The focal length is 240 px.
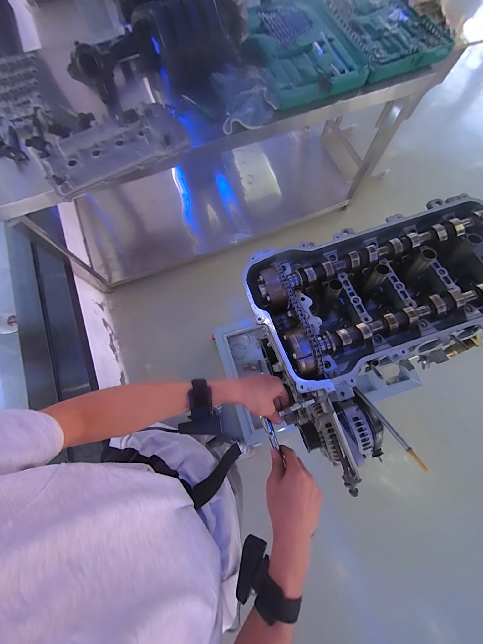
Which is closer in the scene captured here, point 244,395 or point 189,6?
point 244,395

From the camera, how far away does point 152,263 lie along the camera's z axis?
4.894 feet

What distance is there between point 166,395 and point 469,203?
663mm

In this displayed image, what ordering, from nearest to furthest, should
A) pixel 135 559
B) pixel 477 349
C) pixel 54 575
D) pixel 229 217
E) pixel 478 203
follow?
pixel 54 575 < pixel 135 559 < pixel 478 203 < pixel 229 217 < pixel 477 349

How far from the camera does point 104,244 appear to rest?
145.8 cm

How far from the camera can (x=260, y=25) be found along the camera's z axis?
96.6 cm

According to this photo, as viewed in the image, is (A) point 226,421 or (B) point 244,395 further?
(A) point 226,421

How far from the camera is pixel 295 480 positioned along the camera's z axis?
37.3cm

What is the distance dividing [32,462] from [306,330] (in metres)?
0.369

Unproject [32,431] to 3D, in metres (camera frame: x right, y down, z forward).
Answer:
(-0.229, 0.119, 0.264)

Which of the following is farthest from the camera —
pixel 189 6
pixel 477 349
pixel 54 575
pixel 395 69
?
pixel 477 349

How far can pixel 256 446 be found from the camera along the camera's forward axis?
120.6 centimetres

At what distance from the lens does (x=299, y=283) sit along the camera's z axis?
464mm

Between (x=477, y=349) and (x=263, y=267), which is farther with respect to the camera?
(x=477, y=349)

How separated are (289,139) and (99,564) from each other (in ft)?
6.274

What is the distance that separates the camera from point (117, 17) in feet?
5.057

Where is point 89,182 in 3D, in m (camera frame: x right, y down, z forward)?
(-0.499, -0.459, 0.795)

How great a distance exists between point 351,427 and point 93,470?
0.432 metres

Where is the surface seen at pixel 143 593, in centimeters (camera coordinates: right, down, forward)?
(-10.0, 27.5, 24.5)

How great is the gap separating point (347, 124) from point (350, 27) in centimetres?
78.3

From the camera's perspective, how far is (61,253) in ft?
3.536

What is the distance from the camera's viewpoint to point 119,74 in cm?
95.9

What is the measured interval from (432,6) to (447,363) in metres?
2.146
